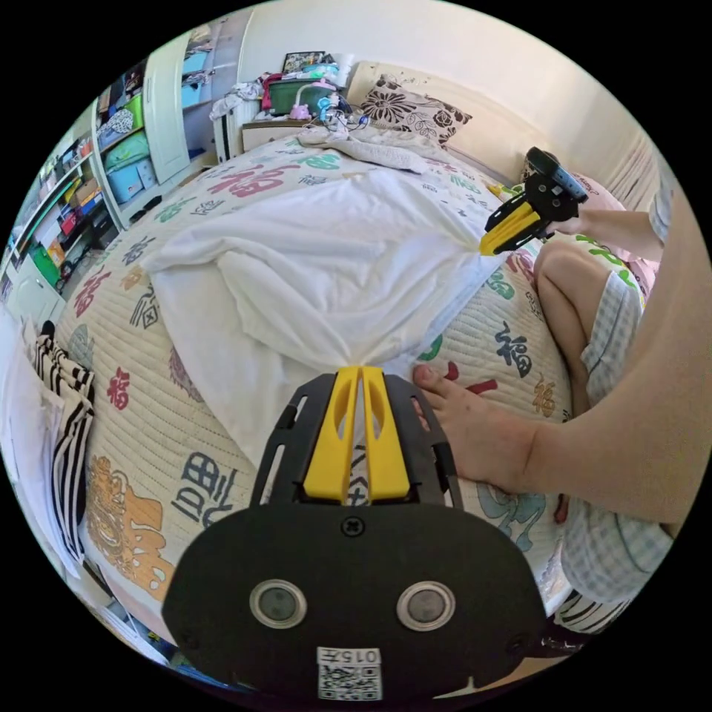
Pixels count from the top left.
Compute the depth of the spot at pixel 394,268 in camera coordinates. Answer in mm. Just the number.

287

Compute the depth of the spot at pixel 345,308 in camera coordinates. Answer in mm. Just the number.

257

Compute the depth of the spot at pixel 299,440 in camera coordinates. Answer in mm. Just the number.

76

